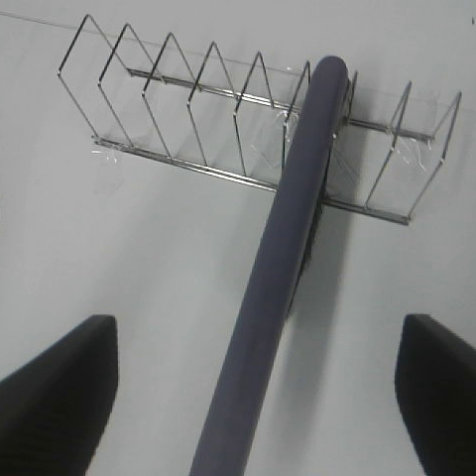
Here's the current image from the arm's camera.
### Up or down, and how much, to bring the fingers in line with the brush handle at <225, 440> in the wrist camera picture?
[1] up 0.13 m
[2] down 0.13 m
2

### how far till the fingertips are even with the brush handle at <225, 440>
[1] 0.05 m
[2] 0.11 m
2

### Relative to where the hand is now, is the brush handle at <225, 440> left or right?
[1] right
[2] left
2

